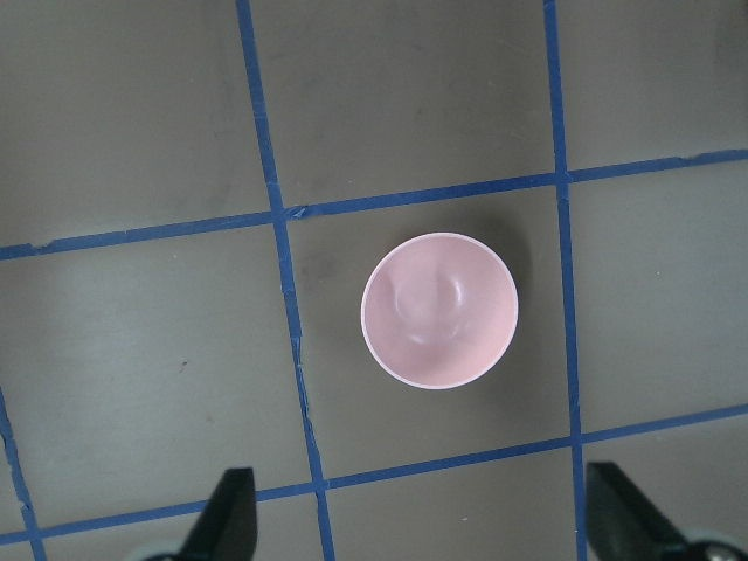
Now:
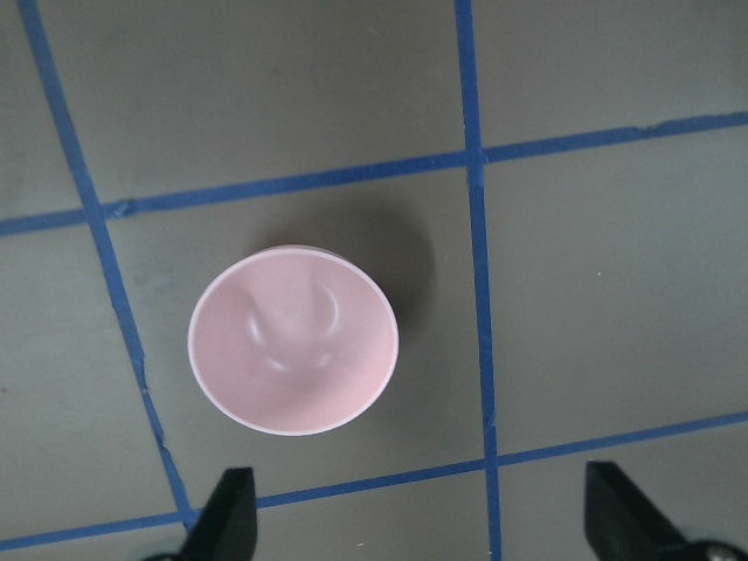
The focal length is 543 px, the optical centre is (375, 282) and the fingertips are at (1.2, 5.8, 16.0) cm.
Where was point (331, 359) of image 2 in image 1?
[453, 336]
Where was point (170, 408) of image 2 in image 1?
[316, 382]
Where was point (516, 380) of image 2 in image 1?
[595, 364]
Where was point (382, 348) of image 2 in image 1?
[500, 324]
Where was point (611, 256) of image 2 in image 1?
[667, 259]
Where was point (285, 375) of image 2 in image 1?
[418, 347]
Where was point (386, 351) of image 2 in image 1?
[504, 326]
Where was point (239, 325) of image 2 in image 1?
[387, 304]
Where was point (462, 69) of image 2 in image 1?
[553, 113]
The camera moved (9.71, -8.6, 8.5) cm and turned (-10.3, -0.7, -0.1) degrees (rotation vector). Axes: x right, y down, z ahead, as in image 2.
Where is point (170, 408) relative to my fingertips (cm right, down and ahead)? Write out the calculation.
Match in image 1: (316, 382)
Lens distortion: small
Without the rotation = (316, 382) rotated by (10.3, 0.7, 0.1) degrees = (324, 283)
Shift in x = 324 - 170 = 154 px
Pixels from centre = 324 - 375 = -51 px
Depth = (focal length * move right - pixels from centre * move ahead) / shift = (543 * 9.71 - (-51) * 8.5) / 154 = (5272.53 - (-433.5)) / 154 = 5706.03 / 154 = 37.1 cm
Right of the camera = (x - centre x) * depth / focal length = (170 - 375) * 37.1 / 543 = -14.0 cm
Down from the camera = (y - centre y) * depth / focal length = (408 - 282) * 37.1 / 543 = 8.6 cm
From the fingertips = (right, down, depth) - fingertips = (-14.0, 8.6, 37.1) - (1.2, 5.8, 16.0) = (-15.2, 2.8, 21.1) cm
Would the fingertips close on that exact spot? no
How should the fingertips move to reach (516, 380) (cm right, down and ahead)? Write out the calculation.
Match in image 1: (595, 364)
Lens distortion: small
Without the rotation = (595, 364) rotated by (10.3, 0.7, 0.1) degrees = (600, 266)
Shift in y = 266 - 380 = -114 px
Pixels from centre = 266 - 282 = -16 px
Depth = (focal length * move down - pixels from centre * move ahead) / shift = (543 * (-8.6) - (-16) * 8.5) / (-114) = (-4669.8 - (-136)) / (-114) = -4533.8 / (-114) = 39.8 cm
Right of the camera = (x - centre x) * depth / focal length = (516 - 375) * 39.8 / 543 = 10.3 cm
Down from the camera = (y - centre y) * depth / focal length = (380 - 282) * 39.8 / 543 = 7.2 cm
From the fingertips = (right, down, depth) - fingertips = (10.3, 7.2, 39.8) - (1.2, 5.8, 16.0) = (9.1, 1.4, 23.8) cm
Would the fingertips close on that exact spot? no
